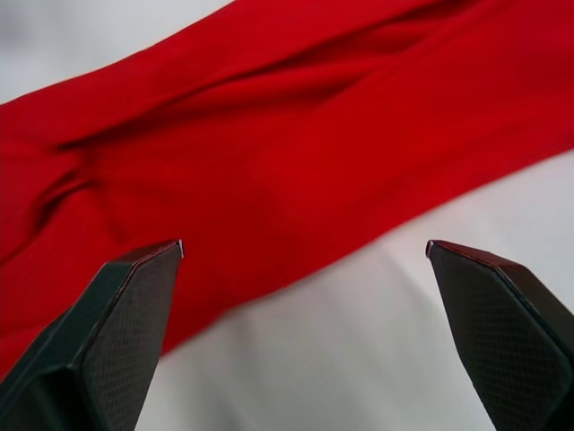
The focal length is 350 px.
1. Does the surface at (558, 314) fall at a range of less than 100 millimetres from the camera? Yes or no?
yes
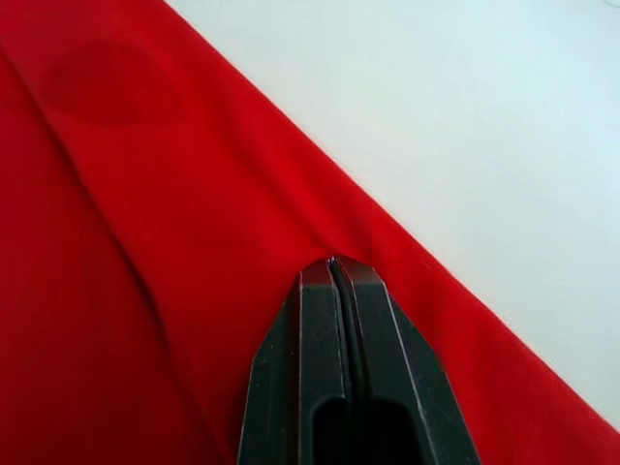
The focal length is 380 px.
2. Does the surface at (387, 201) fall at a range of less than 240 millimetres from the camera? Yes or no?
yes
